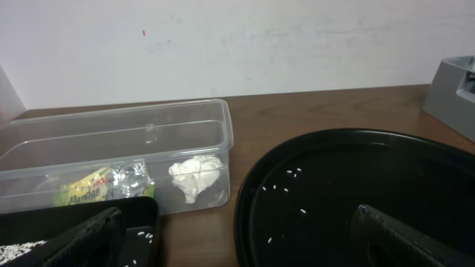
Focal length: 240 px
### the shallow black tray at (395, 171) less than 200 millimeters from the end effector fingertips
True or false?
false

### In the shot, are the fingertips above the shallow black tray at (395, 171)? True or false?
false

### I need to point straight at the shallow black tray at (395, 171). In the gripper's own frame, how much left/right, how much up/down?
right: 223 millimeters / down: 127 millimeters

